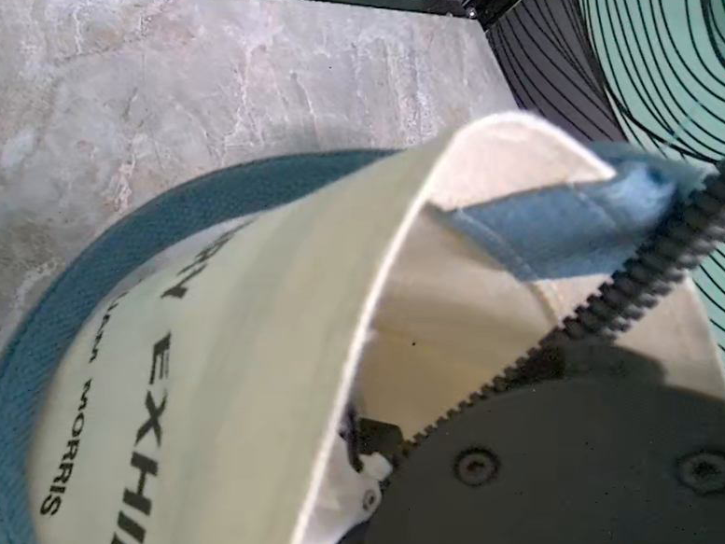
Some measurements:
farther target (the spot at pixel x=695, y=101, the spot at pixel x=170, y=59): spot at pixel x=695, y=101
distance from the spot at pixel x=170, y=59 to the spot at pixel x=695, y=101 (inches): 20.8
the spot at pixel x=72, y=188 depth estimate (inches): 14.3
camera-to-spot at pixel x=677, y=150 distance (inches): 30.5
the spot at pixel x=134, y=29 depth value (inches): 17.9
